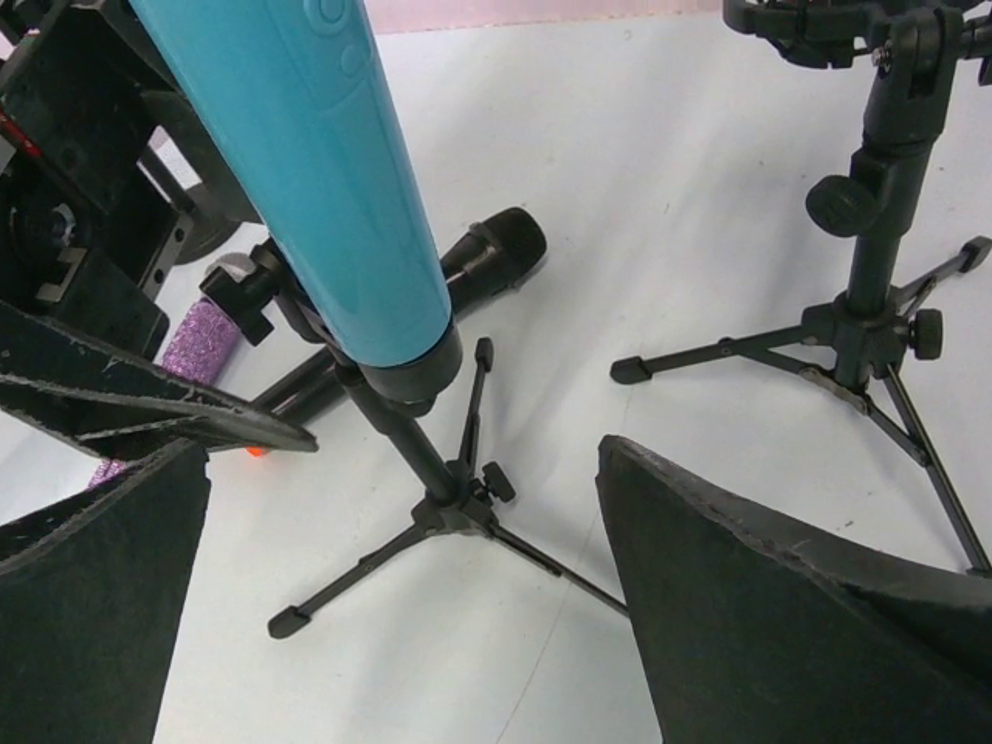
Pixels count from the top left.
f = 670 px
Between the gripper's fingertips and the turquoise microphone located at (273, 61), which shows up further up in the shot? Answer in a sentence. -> In the shot, the turquoise microphone located at (273, 61) appears further up.
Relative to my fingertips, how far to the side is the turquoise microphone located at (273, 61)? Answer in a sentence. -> Taken left-right from the claw, the turquoise microphone is located 1.9 centimetres left.
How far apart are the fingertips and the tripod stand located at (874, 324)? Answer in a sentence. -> The tripod stand located at (874, 324) sits 23.4 centimetres from the gripper's fingertips.
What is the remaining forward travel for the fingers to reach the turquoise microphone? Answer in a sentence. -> The approach depth from the fingertips to the turquoise microphone is about 1.7 centimetres.
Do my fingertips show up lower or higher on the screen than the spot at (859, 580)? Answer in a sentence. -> In the picture, the fingertips appear higher than the spot at (859, 580).
